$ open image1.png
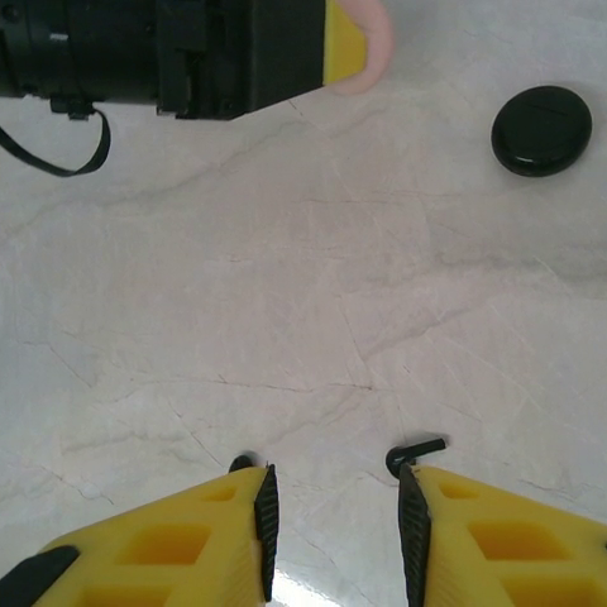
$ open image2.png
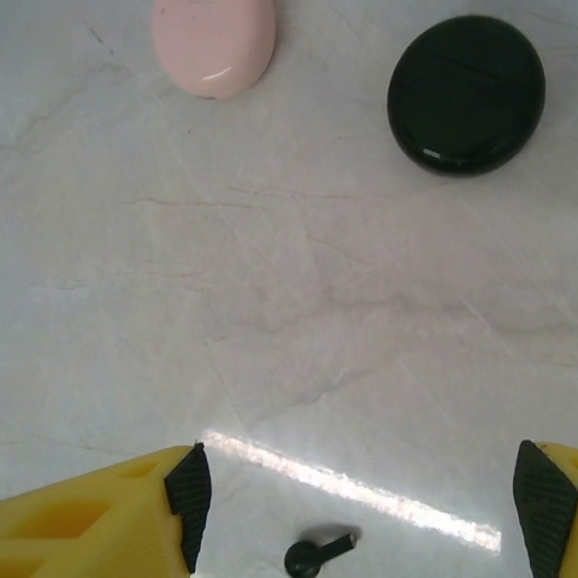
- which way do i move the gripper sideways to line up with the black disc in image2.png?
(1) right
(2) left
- 1
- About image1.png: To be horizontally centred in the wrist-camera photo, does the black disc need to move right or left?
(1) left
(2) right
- 1
